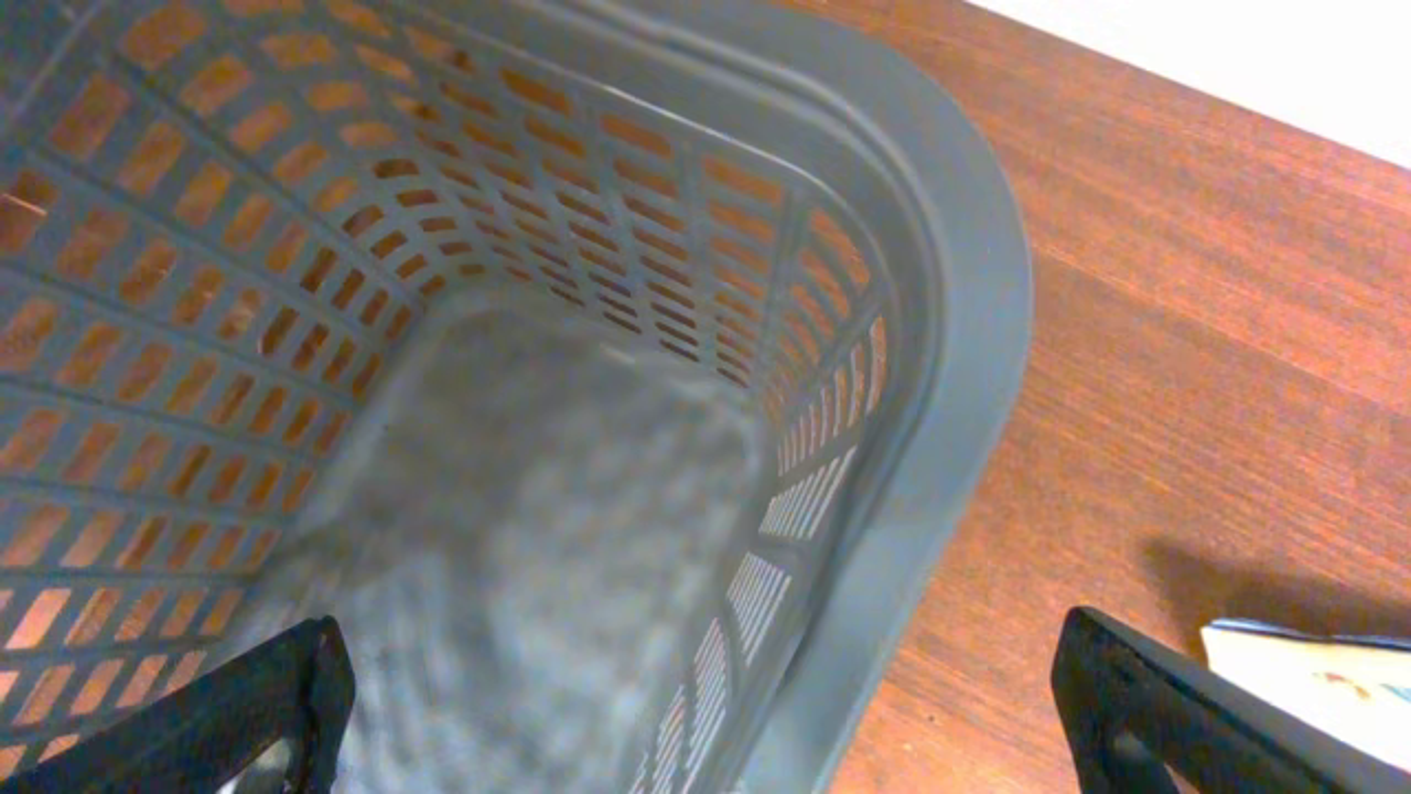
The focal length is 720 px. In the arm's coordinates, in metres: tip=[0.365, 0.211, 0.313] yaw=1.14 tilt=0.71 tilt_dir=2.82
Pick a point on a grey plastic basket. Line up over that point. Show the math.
Grey plastic basket: at (296, 166)
Where the gripper would land: (754, 597)
Offset right in the picture ≈ -0.188 m
Offset up in the picture ≈ 0.176 m
Picture right, in the arm's axes = (cos(yaw), sin(yaw)) = (cos(1.14), sin(1.14)) = (0.418, 0.909)
Picture up, in the arm's axes = (-sin(yaw), cos(yaw)) = (-0.909, 0.418)
Move = offset right * picture right + offset up * picture up = -0.188 * (0.418, 0.909) + 0.176 * (-0.909, 0.418) = (-0.239, -0.097) m
Goal = tip + move = (0.365, 0.211) + (-0.239, -0.097) = (0.126, 0.114) m
Distance to move = sqrt((-0.239)^2 + (-0.097)^2) = 0.258 m
Already lined up (within 0.02 m)? 0.258 >= 0.02, so no
